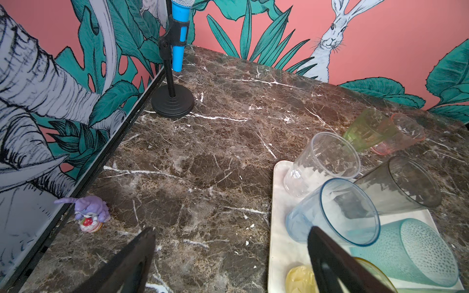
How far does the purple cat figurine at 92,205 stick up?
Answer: approx. 8.5 cm
